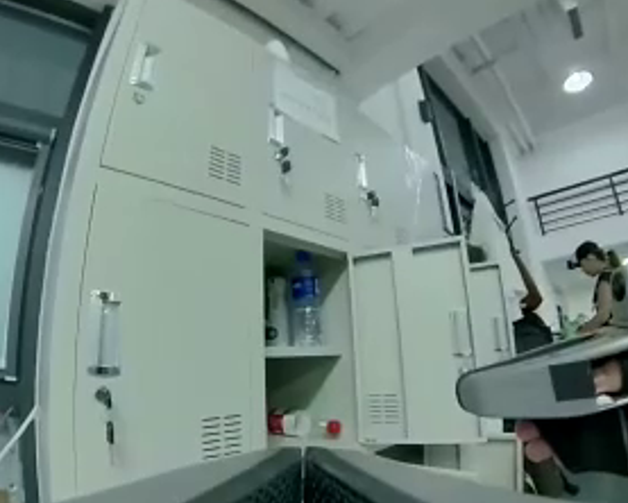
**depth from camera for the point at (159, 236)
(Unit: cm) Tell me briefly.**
The camera sees the point at (159, 236) at a depth of 48.2 centimeters.

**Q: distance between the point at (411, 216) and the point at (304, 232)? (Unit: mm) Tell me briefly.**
Measured point to point, the point at (411, 216) and the point at (304, 232) are 509 millimeters apart.

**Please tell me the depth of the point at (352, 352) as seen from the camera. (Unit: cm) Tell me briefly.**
From the viewpoint of this photo, the point at (352, 352) is 75.5 centimeters away.

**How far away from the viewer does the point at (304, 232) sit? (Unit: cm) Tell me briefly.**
Measured from the camera, the point at (304, 232) is 70.5 centimeters away.

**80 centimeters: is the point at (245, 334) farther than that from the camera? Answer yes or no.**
no

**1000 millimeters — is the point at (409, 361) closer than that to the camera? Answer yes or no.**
yes

